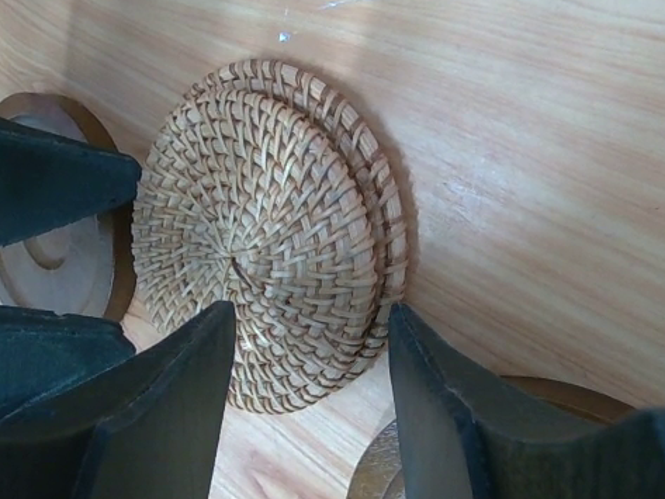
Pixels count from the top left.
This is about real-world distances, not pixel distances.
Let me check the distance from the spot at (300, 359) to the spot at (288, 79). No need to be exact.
80 mm
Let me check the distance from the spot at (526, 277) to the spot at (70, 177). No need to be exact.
148 mm
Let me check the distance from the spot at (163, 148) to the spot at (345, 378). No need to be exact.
93 mm
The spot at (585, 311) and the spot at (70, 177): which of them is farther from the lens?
the spot at (70, 177)
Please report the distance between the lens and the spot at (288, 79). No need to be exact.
154 mm
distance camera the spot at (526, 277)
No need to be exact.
132 mm
